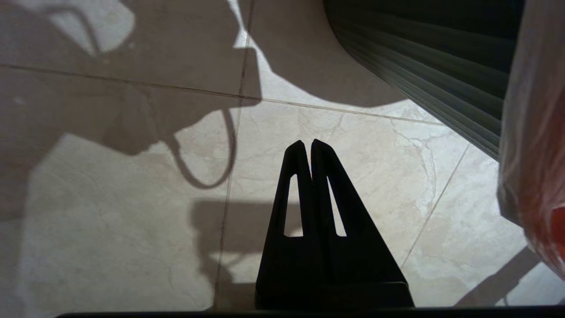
How do the point at (x=150, y=90) and the point at (x=373, y=131) compare, which is closer to the camera?
The point at (x=150, y=90)

Please determine how far apart the point at (x=322, y=64) and the point at (x=153, y=198) are.
Approximately 24.5cm

Is it the point at (x=146, y=281) or the point at (x=212, y=123) that's closer to the camera?
The point at (x=212, y=123)

Can you tell how far the point at (x=322, y=64) is from the camera?
Approximately 29.5cm

Can you measure the point at (x=373, y=131) to the point at (x=419, y=145)?
Approximately 7.2cm

Tell me the distance between the camera and the point at (x=153, y=198).
Approximately 33.9cm

Range to the point at (x=419, y=145)?
Approximately 36.8cm

I want to know how far the point at (x=146, y=281) is from the point at (x=212, y=123).
Approximately 25.8cm

